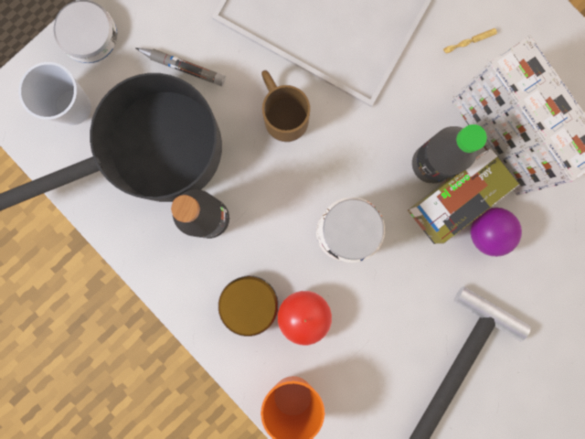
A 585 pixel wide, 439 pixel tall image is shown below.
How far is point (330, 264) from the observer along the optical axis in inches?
39.47

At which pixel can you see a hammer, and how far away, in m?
(468, 355), 0.971 m

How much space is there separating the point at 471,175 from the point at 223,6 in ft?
1.425

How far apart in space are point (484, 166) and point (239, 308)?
391 millimetres

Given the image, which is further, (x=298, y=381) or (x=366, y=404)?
(x=366, y=404)

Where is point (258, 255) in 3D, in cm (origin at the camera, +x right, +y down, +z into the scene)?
(-5.0, 5.3, 100.3)

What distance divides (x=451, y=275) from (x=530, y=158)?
215 millimetres

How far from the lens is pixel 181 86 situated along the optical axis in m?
0.953

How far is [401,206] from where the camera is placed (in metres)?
1.006

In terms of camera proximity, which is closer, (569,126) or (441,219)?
(569,126)

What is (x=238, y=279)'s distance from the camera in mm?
969

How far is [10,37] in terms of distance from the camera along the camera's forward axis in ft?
4.004

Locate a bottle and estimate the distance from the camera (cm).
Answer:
[448,153], 83.7 cm

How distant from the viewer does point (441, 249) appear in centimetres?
100.4

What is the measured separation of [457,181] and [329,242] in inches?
8.29

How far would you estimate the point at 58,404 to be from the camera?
181.9cm

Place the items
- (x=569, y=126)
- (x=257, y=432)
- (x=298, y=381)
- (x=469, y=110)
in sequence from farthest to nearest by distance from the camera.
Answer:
(x=257, y=432), (x=469, y=110), (x=298, y=381), (x=569, y=126)

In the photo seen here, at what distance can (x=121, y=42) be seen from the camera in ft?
3.339

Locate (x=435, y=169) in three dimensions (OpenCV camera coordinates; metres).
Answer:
(0.186, -0.065, 0.893)
